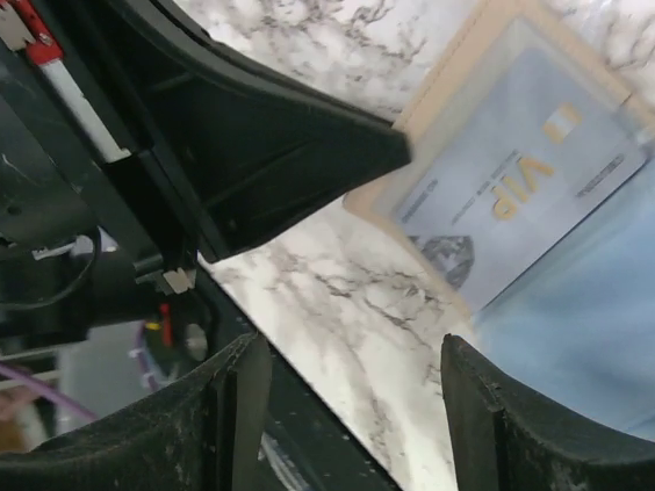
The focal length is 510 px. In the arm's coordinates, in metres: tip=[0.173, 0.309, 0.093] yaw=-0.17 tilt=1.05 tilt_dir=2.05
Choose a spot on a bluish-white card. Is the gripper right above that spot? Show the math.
Bluish-white card: at (540, 156)
Going straight down, the gripper lands at: (500, 311)
Gap right in the image: about 0.019 m
Gap up in the image: about 0.059 m
Image right, in the arm's axes = (cos(yaw), sin(yaw)) = (cos(-0.17), sin(-0.17)) = (0.986, -0.169)
Image up, in the arm's axes = (-sin(yaw), cos(yaw)) = (0.169, 0.986)
Move = gap right * image right + gap up * image up = 0.019 * (0.986, -0.169) + 0.059 * (0.169, 0.986) = (0.029, 0.055) m
Target = tip + move = (0.173, 0.309) + (0.029, 0.055) = (0.202, 0.364) m
Length of the move = sqrt(0.029^2 + 0.055^2) = 0.062 m
Lined up (within 0.02 m)? 0.062 >= 0.02, so no
